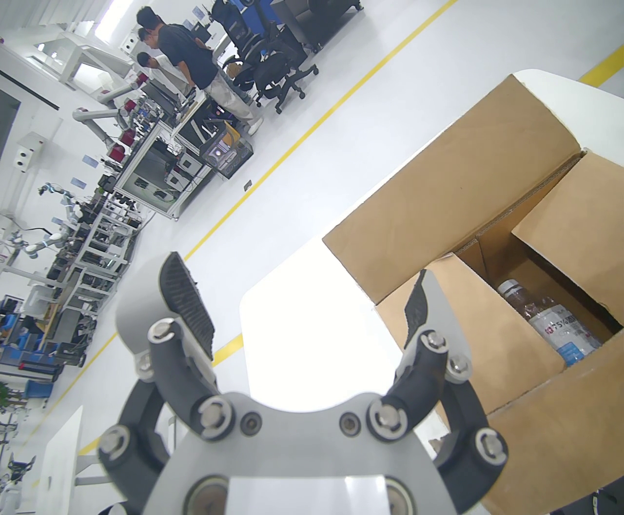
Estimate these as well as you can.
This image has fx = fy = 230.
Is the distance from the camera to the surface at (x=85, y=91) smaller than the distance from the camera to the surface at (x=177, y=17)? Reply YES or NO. NO
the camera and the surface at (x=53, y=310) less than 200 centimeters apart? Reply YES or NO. NO
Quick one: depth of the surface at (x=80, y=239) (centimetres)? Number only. 382
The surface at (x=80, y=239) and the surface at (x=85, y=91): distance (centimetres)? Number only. 323
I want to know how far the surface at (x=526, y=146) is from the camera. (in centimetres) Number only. 24
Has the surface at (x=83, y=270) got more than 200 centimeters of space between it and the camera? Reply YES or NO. YES
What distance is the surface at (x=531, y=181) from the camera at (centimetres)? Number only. 24
